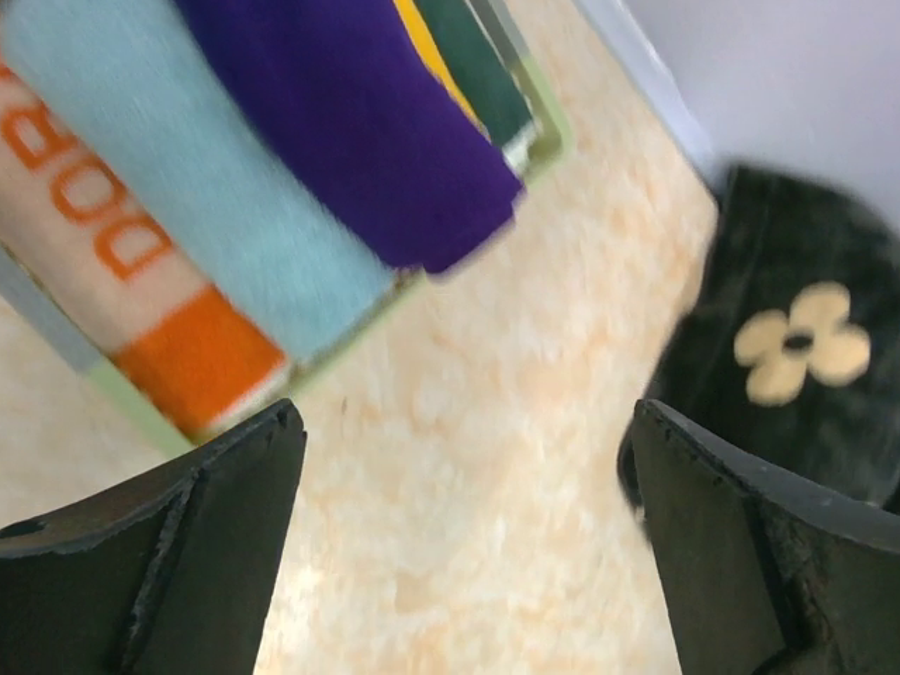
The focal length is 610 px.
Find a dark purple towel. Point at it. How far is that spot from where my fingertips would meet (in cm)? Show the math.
Where the fingertips would meet: at (467, 416), depth ≈ 14.9 cm
Dark purple towel: at (350, 111), depth ≈ 22.6 cm
Ahead = object depth - fingertip depth = 22.6 - 14.9 = 7.7 cm
Right of the fingertips ≈ -4.3 cm
Down from the fingertips ≈ -10.3 cm
Straight-line distance = sqrt(ahead^2 + right^2 + down^2) = sqrt(7.7^2 + (-4.3)^2 + (-10.3)^2) = 13.6 cm
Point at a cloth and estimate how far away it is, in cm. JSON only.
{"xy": [103, 55], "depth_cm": 21.1}
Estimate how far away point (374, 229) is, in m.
0.246
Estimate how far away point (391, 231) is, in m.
0.245
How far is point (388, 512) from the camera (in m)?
0.395
